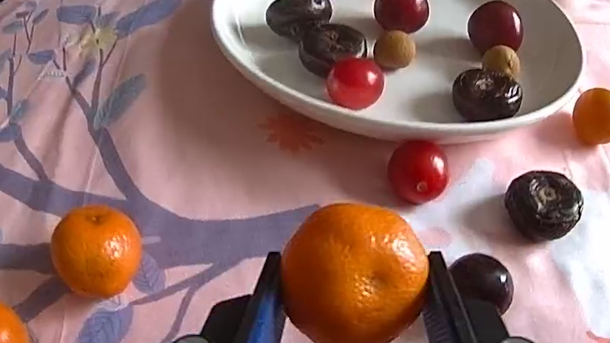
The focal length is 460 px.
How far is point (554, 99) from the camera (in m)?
0.25
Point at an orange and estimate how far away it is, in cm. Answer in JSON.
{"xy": [598, 115], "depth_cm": 25.3}
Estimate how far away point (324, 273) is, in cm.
10.1
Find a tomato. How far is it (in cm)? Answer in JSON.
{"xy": [418, 171], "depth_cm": 21.3}
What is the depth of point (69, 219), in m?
0.16
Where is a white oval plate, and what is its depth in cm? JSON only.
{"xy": [560, 47], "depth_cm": 29.6}
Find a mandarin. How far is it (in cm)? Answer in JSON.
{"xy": [354, 275], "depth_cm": 10.1}
